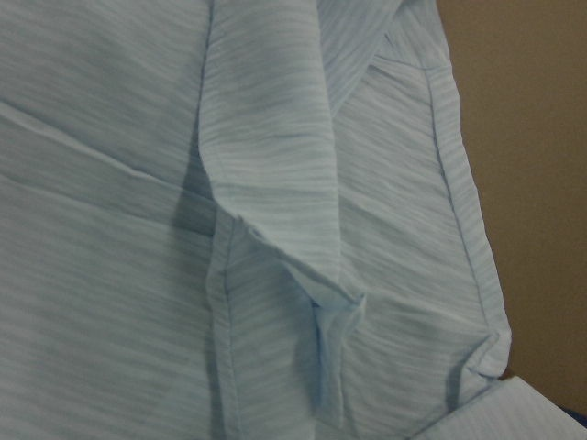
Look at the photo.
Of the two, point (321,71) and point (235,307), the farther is point (321,71).
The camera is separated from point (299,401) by 17.1 centimeters.
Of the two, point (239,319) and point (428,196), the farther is point (428,196).
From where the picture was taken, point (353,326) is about 17.9 centimeters away.
